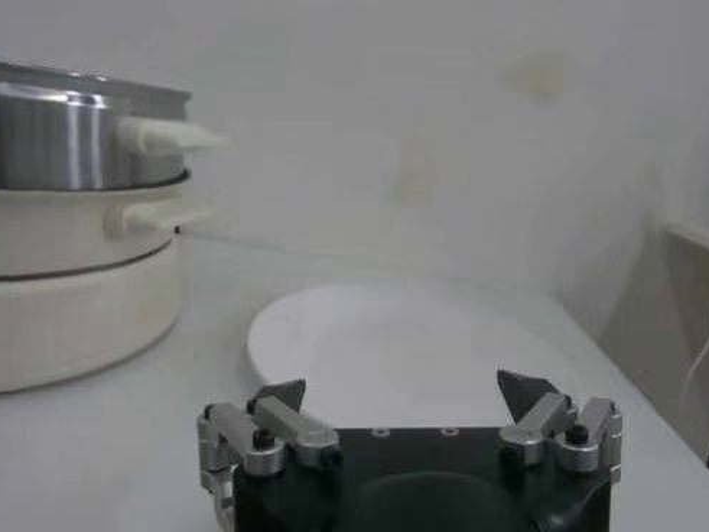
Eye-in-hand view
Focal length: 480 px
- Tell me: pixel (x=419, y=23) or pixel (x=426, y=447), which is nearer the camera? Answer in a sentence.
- Of pixel (x=419, y=23) and pixel (x=426, y=447), the lower depth value goes to pixel (x=426, y=447).
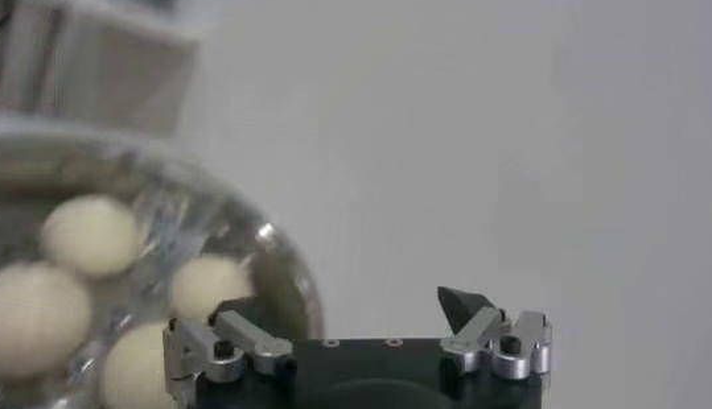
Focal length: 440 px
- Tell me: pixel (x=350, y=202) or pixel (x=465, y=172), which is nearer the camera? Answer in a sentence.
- Of pixel (x=350, y=202) and pixel (x=465, y=172), the lower depth value goes to pixel (x=465, y=172).
